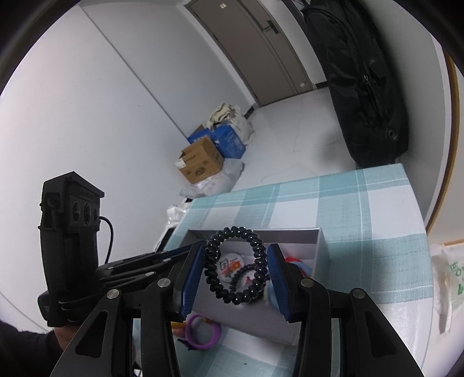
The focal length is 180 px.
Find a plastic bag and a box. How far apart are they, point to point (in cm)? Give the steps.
Plastic bag: pixel (221, 182), depth: about 112.3 cm
Box: pixel (200, 161), depth: about 112.3 cm
Difference across the image: about 19.5 cm
Depth difference = 112.3 - 112.3 = 0.0 cm
Straight-line distance = sqrt(difference across the image^2 + depth difference^2) = sqrt(19.5^2 + 0.0^2) = 19.5 cm
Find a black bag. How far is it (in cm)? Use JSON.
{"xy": [366, 96], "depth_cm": 21.8}
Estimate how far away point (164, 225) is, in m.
1.126
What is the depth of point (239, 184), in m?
1.179
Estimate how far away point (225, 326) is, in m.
0.172
